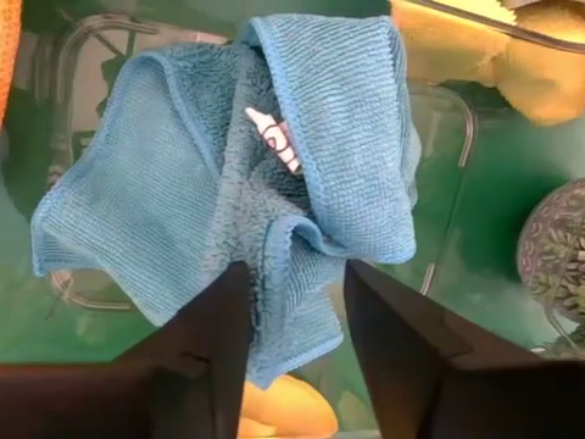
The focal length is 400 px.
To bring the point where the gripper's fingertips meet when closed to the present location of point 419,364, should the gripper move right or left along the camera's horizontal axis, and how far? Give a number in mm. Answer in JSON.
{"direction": "right", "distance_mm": 19}

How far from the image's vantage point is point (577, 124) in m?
0.274

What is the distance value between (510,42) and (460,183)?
0.340ft

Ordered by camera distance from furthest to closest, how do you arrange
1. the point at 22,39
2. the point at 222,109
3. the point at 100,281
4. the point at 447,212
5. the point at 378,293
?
the point at 447,212
the point at 100,281
the point at 22,39
the point at 222,109
the point at 378,293

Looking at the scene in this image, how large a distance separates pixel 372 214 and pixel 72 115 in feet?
0.493

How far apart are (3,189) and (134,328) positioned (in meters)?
0.098

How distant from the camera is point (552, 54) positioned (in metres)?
0.181

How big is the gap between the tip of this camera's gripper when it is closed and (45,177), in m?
0.144

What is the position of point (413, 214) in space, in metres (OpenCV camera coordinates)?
(0.075, -0.003, 0.254)

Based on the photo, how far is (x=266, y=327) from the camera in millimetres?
100

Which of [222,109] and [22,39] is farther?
[22,39]

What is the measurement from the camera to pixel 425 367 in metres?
0.065

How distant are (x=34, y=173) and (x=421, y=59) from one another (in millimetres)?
184

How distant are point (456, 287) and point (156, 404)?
10.79 inches

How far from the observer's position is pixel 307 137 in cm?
10.3

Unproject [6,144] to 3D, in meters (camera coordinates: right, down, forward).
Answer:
(-0.131, -0.035, 0.171)

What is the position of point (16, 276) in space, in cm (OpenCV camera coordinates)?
(-13.9, 2.9, 18.8)

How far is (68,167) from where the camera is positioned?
182 mm

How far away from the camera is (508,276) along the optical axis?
0.962 feet

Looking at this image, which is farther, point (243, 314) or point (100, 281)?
point (100, 281)

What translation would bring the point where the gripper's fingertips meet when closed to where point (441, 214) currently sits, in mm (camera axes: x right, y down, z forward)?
(93, -22, 151)

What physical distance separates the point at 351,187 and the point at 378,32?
1.64 inches

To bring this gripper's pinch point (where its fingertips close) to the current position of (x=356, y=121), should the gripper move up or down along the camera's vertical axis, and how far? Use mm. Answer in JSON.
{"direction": "up", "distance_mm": 45}

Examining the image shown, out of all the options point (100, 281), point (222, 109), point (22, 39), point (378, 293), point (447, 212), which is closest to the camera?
point (378, 293)

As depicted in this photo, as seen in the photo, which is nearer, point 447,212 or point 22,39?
point 22,39

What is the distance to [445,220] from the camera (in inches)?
10.37

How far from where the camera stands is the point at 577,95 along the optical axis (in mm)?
195
